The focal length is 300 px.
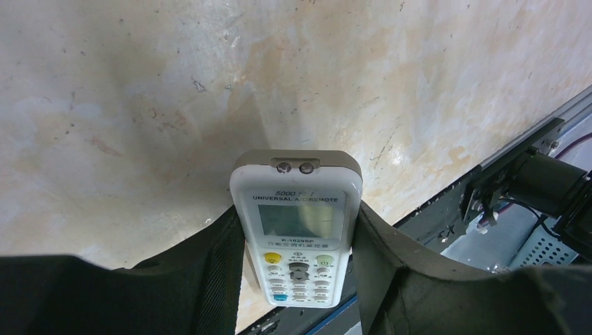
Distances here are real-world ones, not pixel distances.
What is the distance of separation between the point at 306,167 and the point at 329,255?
0.05 metres

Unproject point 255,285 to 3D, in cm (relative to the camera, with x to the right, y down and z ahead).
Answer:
(-3.0, 7.7, 19.6)

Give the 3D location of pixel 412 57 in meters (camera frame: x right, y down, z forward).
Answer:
(0.065, -0.064, 0.174)

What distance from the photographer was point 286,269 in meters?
0.15

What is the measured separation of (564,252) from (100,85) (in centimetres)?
86.8

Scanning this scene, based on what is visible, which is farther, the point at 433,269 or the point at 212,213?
the point at 212,213

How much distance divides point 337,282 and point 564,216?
313mm

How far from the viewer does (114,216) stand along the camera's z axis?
119mm

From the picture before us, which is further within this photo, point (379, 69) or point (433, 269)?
point (379, 69)

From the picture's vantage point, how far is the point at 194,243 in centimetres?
9.0

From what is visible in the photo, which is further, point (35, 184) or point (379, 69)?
point (379, 69)

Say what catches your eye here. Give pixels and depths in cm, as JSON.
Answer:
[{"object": "white remote control", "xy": [298, 230], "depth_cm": 12.3}]

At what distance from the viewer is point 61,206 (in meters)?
0.11

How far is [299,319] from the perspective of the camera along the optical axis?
254mm

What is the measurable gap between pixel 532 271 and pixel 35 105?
0.402ft

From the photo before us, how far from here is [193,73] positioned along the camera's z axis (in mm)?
109

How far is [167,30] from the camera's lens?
9.8 cm

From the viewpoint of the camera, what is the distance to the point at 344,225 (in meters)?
0.12
